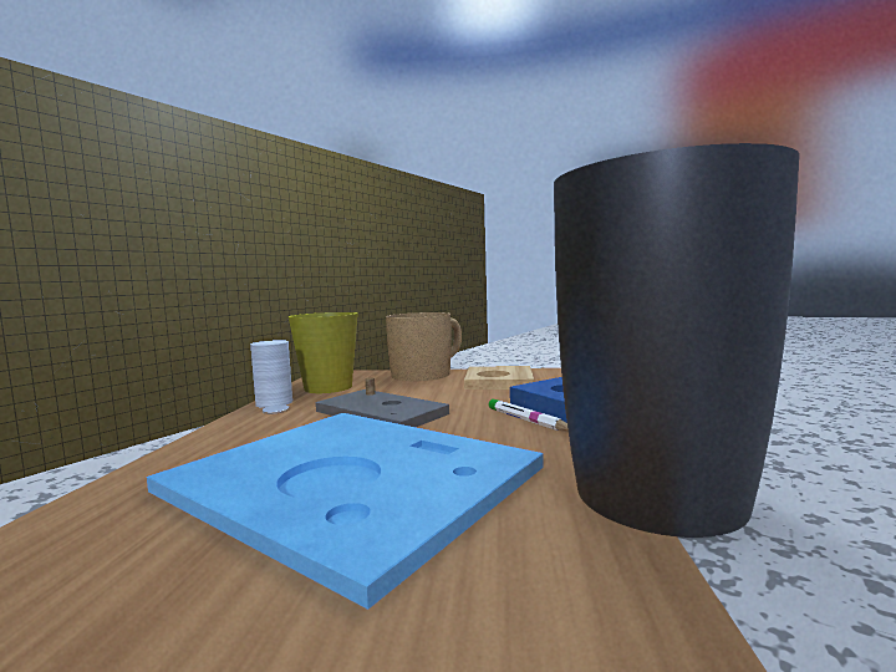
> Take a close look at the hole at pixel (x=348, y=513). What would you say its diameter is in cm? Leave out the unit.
2.0
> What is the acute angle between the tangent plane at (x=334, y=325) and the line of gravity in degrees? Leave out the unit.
8
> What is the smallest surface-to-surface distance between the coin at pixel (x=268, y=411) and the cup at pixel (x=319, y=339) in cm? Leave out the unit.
5.1
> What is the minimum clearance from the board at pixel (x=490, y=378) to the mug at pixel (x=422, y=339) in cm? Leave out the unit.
2.3
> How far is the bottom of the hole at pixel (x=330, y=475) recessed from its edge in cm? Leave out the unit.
0.5
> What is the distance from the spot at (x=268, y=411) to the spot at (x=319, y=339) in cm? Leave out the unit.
8.8
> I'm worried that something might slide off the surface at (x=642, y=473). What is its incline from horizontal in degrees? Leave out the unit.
83
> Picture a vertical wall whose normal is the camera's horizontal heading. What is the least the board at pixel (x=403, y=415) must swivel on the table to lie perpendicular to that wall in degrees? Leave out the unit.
51
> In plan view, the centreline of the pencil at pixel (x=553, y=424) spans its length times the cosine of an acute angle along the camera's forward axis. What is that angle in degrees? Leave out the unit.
34
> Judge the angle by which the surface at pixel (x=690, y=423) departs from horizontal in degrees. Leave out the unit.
85
